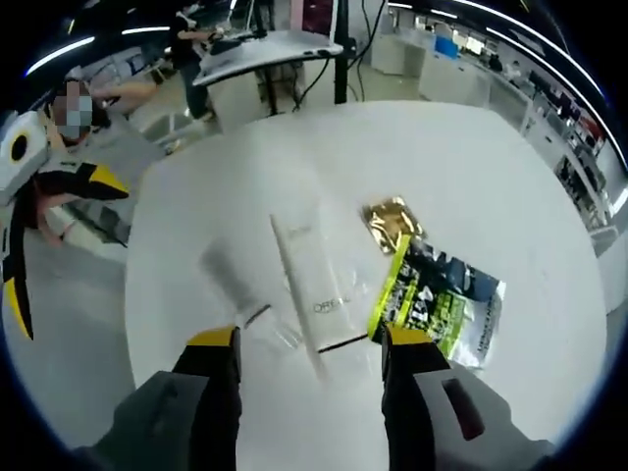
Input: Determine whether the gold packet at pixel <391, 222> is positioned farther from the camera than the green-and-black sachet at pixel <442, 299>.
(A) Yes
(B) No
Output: A
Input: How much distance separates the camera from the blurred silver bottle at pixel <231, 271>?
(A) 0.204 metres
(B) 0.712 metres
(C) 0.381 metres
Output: A
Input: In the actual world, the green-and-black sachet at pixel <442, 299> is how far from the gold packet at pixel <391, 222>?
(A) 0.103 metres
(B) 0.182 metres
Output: A
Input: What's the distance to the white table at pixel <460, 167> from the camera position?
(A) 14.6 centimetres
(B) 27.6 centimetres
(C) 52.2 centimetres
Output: B
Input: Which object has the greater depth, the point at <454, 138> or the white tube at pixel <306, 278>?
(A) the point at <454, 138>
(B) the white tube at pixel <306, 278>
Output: A
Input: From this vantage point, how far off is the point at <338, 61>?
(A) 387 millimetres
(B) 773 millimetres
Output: A
